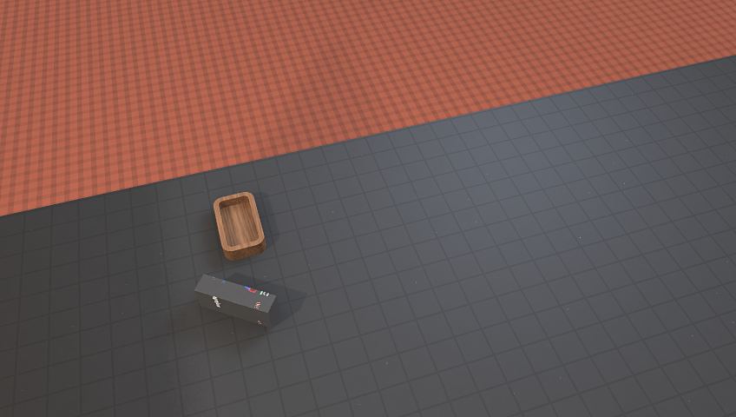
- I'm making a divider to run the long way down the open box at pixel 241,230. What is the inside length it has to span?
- 101 mm
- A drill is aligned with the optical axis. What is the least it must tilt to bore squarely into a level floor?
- 39 degrees
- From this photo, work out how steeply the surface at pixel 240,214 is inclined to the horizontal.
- 0 degrees
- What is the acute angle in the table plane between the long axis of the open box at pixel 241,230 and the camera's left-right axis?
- 72 degrees
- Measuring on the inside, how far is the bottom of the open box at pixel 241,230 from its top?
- 17 mm
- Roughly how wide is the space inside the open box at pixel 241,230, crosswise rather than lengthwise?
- 52 mm
